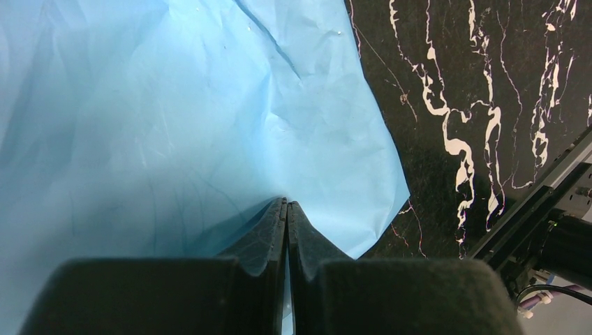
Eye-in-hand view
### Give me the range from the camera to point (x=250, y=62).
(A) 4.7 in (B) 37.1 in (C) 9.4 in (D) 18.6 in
A

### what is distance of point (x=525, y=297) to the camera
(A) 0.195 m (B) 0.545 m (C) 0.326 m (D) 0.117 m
C

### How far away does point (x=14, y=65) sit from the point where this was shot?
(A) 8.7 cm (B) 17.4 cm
A

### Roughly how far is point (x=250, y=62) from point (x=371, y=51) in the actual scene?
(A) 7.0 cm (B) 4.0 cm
A

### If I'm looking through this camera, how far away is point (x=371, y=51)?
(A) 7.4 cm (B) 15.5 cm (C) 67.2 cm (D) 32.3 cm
B

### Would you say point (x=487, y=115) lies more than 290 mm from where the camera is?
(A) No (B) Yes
A

